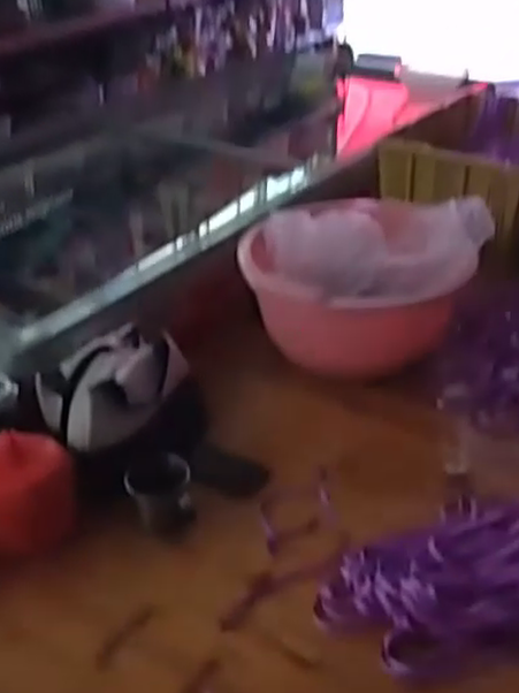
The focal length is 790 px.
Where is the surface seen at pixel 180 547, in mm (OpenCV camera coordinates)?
(-103, 263, 1023)

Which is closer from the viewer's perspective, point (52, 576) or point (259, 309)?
point (52, 576)

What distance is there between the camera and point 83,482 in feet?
3.46

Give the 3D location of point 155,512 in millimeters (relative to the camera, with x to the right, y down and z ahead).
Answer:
(-136, 221, 1040)

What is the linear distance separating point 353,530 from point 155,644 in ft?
2.32

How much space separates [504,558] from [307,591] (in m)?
0.25

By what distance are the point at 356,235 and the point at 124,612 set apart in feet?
2.36

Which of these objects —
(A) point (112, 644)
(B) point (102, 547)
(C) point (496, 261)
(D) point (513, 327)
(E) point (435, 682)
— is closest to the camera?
(E) point (435, 682)

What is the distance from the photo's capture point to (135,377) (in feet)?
3.66

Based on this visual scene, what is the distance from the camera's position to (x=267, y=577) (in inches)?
37.86

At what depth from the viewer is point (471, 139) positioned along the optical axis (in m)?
1.96

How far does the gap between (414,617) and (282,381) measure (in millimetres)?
589

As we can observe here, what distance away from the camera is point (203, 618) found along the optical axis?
944 millimetres

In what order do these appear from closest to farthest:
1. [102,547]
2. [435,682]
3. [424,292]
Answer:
[435,682] → [102,547] → [424,292]

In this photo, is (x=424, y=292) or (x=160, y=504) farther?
(x=424, y=292)

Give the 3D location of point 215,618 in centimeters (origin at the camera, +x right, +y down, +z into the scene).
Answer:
(-5.3, 33.1, 94.5)

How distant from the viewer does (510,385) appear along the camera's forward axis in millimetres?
1303

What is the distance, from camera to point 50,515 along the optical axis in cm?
101.5

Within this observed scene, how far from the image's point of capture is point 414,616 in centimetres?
89.4

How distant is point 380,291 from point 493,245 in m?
0.43

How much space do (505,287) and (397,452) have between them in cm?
38.9

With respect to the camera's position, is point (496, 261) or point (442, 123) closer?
point (496, 261)

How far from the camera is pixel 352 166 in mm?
1780
